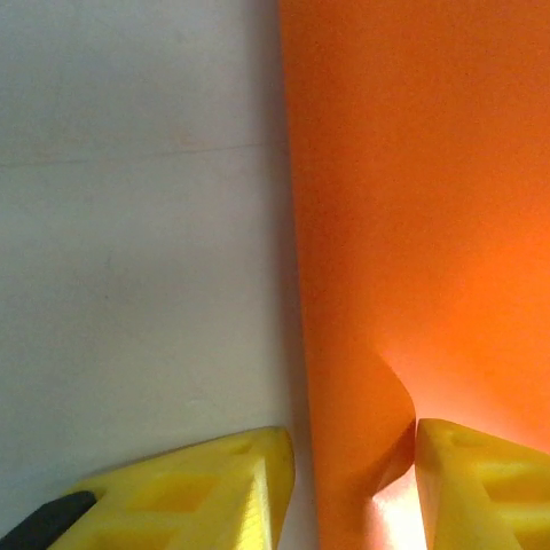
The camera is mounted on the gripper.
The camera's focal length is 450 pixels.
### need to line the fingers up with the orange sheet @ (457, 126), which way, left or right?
right

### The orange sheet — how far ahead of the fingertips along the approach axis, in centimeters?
roughly 1.7 centimeters

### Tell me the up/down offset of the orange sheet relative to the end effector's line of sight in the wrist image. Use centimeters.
6.1 centimeters up

